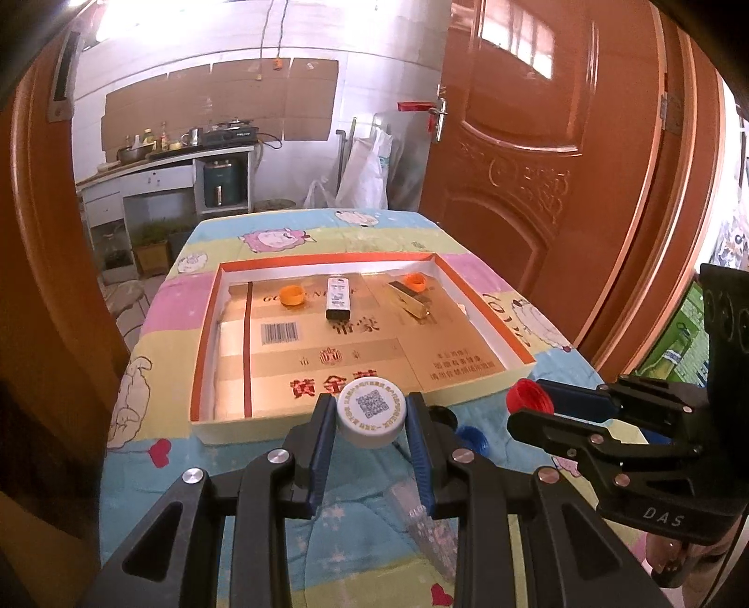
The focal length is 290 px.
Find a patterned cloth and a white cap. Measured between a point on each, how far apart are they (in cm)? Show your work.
Patterned cloth: pixel (357, 556), depth ≈ 13.6 cm
White cap: pixel (370, 404), depth ≈ 11.6 cm
Gap in the image plane ≈ 11.0 cm
Depth gap = 13.6 - 11.6 = 2.0 cm
Total distance = √(gap in the image plane² + depth gap²) = √(11.0² + 2.0²) = 11.2 cm
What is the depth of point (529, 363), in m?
0.242
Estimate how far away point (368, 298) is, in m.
0.342
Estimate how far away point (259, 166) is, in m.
1.637
